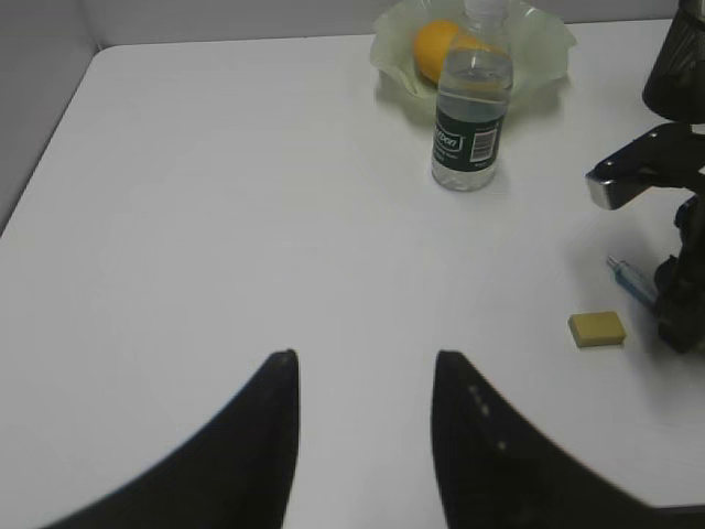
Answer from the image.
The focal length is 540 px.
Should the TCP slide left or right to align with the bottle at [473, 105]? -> In the photo, the bottle at [473, 105] is found to the right of the gripper.
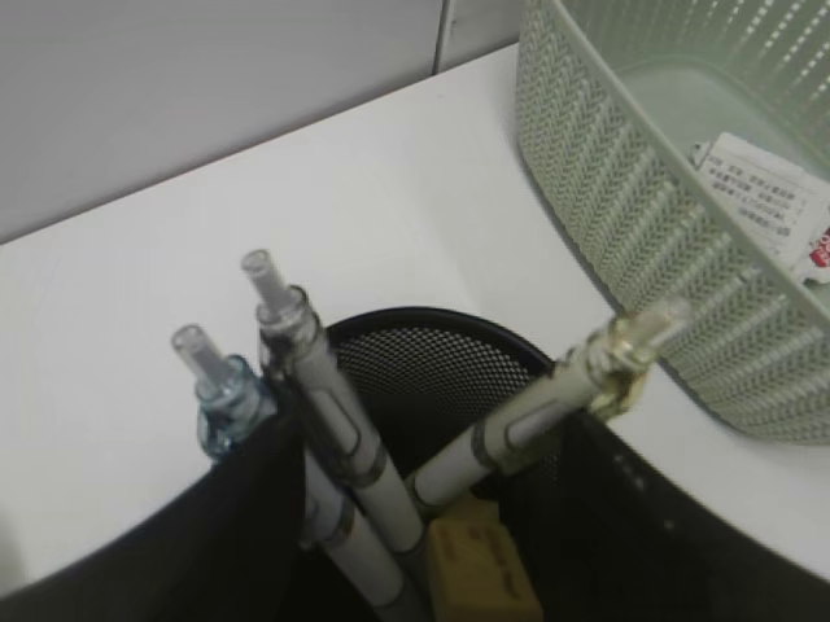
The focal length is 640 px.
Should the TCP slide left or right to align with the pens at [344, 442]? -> In the photo, the pens at [344, 442] is found to the left of the gripper.
